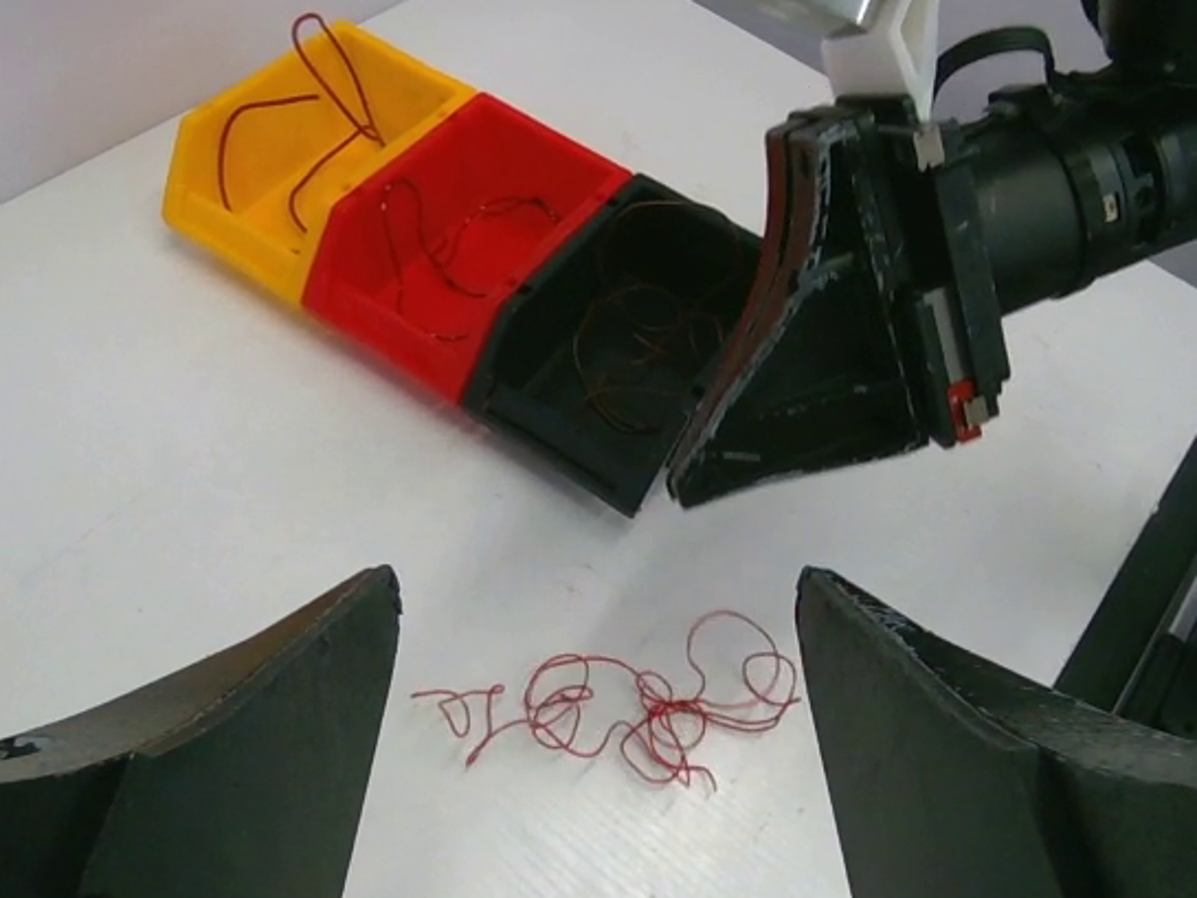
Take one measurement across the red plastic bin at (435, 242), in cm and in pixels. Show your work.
True span ≈ 18.2 cm
Edges: (365, 346), (536, 120)
Span in pixels = √((536 - 365)² + (346 - 120)²) = 283 px
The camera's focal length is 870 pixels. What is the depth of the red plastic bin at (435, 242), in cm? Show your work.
Distance = focal length × true span / span in pixels = 870 × 18.2 / 283 = 56.0 cm
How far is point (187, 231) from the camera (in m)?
0.537
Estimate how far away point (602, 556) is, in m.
0.483
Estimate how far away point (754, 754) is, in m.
0.434
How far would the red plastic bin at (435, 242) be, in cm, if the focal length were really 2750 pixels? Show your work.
Distance = focal length × true span / span in pixels = 2750 × 18.2 / 283 = 176.9 cm
